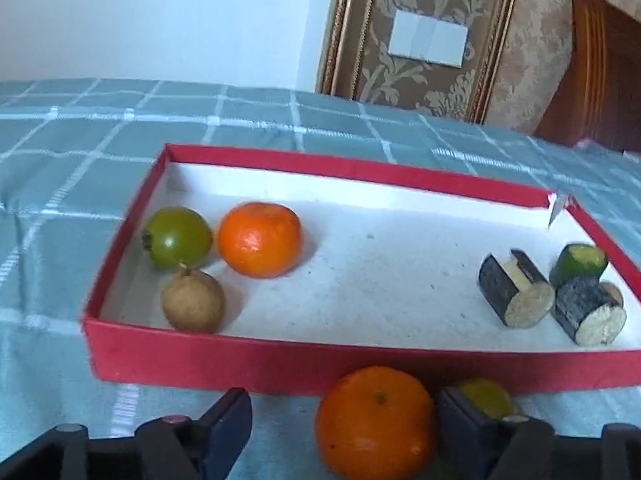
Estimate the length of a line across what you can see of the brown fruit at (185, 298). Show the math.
Physical span ≈ 3.0 cm
Edge pixels: (159, 294), (226, 305)
Apparent span = √((226 - 159)² + (305 - 294)²) = 68 px
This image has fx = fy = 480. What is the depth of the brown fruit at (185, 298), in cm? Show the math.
Distance = focal length × physical span / apparent span = 480 × 3.0 / 68 = 21.2 cm
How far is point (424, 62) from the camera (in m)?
0.873
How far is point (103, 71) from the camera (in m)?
0.724
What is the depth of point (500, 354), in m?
0.188
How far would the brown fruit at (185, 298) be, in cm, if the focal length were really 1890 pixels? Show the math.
Distance = focal length × physical span / apparent span = 1890 × 3.0 / 68 = 83.4 cm
